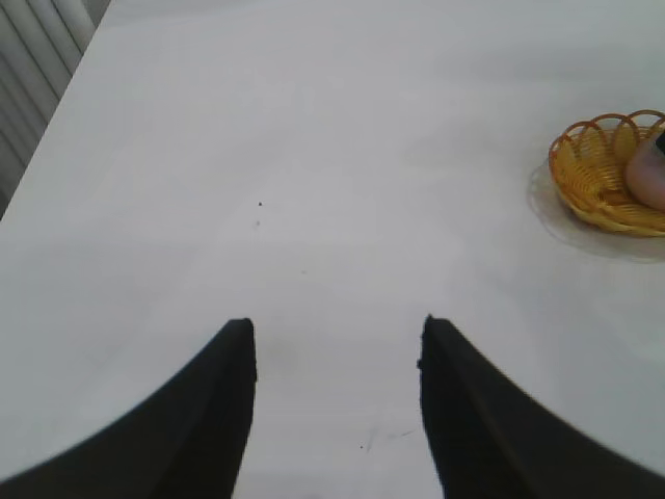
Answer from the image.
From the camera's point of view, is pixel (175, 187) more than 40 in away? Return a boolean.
false

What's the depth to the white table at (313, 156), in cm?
47.5

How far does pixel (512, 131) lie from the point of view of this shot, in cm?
49.7

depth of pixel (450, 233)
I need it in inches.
16.8

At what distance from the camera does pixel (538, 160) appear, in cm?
47.5

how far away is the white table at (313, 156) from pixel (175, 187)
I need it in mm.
121

